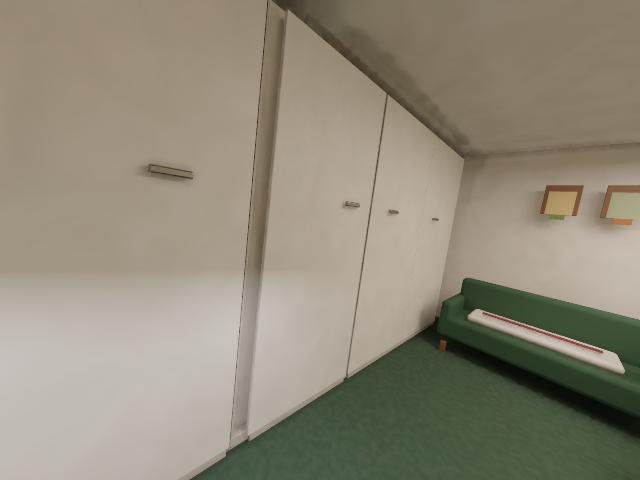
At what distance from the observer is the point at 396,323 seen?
2.77 meters

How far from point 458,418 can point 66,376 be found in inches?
98.97

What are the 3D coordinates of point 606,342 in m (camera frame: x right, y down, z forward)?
(2.865, 1.025, 2.342)

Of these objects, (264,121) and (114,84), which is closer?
(114,84)

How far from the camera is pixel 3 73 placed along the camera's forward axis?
0.67 m

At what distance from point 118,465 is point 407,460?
160.4 centimetres

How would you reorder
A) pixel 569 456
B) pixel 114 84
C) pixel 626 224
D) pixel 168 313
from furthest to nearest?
pixel 626 224, pixel 569 456, pixel 168 313, pixel 114 84

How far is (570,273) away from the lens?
9.547 feet

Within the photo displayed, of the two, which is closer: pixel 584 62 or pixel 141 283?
pixel 141 283

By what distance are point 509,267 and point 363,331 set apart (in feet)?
8.40

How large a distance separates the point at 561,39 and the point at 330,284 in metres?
2.07

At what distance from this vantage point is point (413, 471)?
146.6 centimetres

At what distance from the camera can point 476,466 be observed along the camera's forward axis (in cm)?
154.5

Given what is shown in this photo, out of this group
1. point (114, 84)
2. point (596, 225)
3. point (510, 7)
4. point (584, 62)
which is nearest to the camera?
point (114, 84)

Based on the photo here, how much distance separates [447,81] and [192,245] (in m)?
2.24

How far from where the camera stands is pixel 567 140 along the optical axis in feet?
8.94

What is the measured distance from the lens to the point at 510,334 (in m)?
2.54

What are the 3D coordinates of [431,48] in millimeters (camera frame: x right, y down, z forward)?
(747, -1282, 1569)

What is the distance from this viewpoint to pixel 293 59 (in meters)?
1.28

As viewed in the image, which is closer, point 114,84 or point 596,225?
point 114,84

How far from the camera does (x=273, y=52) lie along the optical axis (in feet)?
4.21

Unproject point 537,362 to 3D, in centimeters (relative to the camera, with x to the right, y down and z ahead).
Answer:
(214.3, 120.7, 230.8)

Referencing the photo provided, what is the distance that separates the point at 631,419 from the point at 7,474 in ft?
13.90
